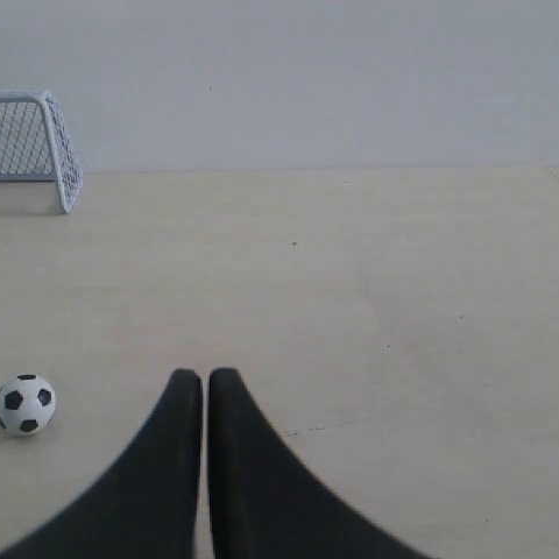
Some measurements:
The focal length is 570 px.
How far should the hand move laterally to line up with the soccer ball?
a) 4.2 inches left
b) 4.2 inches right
a)
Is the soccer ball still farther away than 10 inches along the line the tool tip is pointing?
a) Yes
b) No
b)
